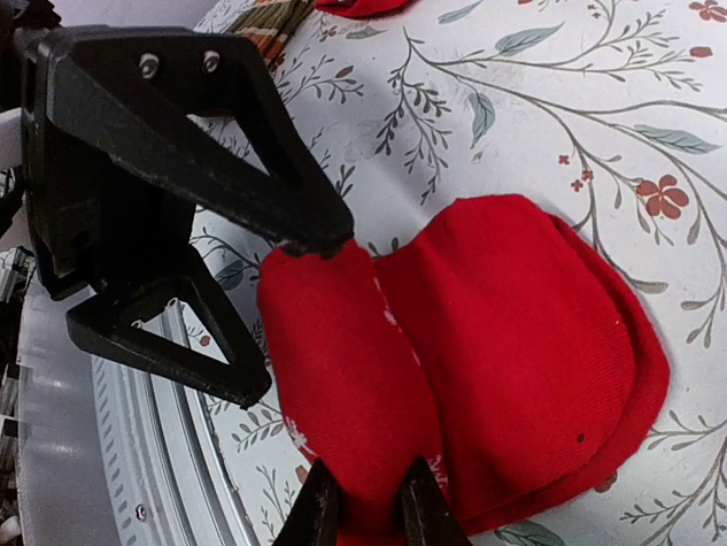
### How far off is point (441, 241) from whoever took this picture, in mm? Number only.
115

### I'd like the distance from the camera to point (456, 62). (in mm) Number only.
148

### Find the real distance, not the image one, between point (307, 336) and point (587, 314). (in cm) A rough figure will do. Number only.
7

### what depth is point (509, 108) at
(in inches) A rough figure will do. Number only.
5

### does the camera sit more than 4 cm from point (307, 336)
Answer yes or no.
yes

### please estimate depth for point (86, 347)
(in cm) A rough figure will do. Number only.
12

